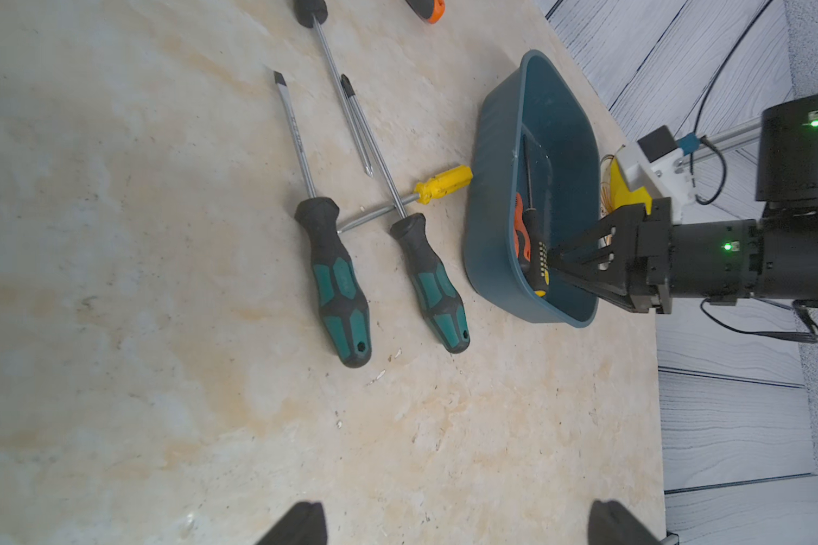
the green-handled screwdriver seen at <340, 297> left or right of hand:
left
